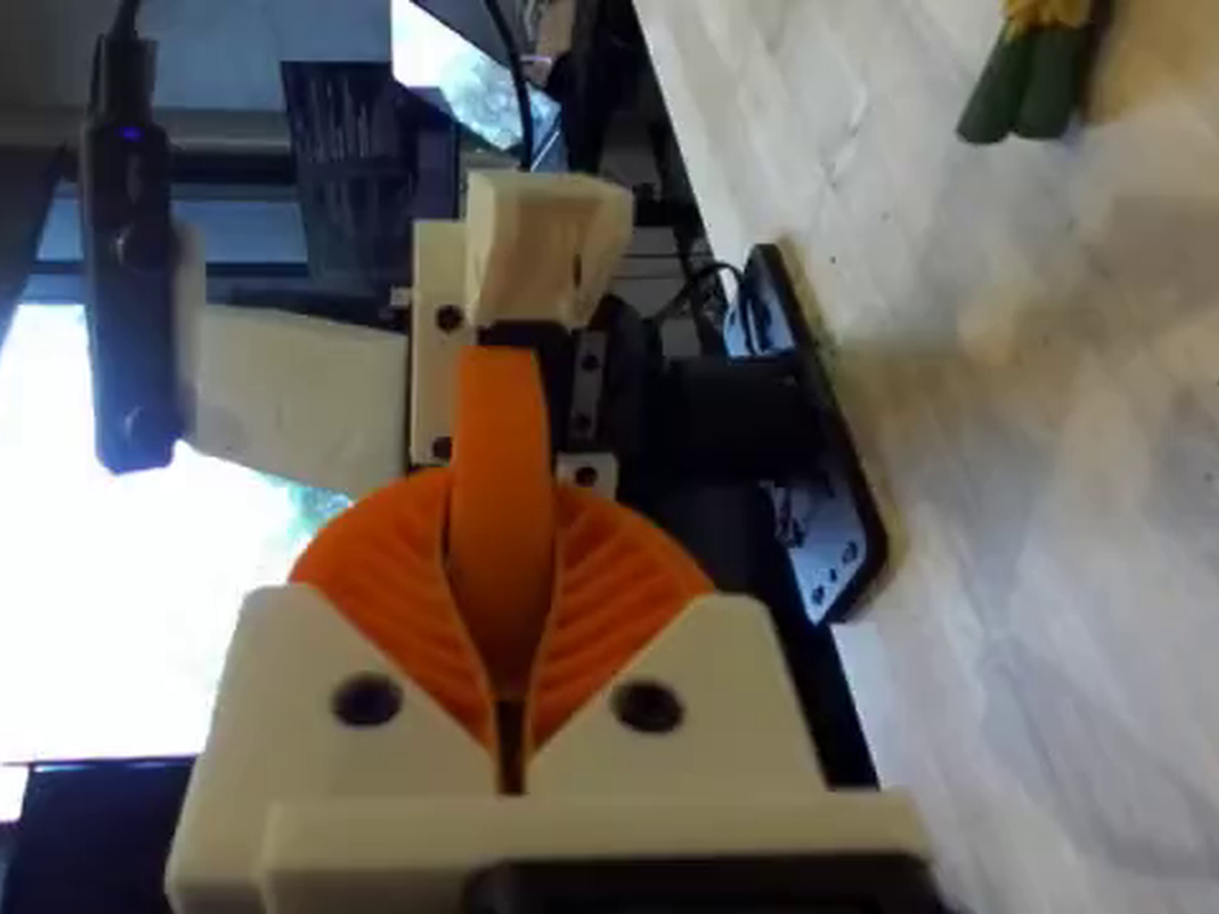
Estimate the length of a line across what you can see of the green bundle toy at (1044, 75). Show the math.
Actual span ≈ 2.8 cm
Endpoints: (991, 54), (1083, 90)
Apparent span = sqrt((1083 - 991)^2 + (90 - 54)^2) = 99 px
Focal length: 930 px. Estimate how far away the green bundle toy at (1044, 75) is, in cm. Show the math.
Distance from the camera = focal length * actual span / apparent span = 930 * 2.8 / 99 = 26.3 cm
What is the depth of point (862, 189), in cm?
41.9
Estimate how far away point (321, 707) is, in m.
0.11
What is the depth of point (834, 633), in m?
0.44
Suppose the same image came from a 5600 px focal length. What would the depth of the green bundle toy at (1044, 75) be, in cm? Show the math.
Distance from the camera = focal length * actual span / apparent span = 5600 * 2.8 / 99 = 158.4 cm
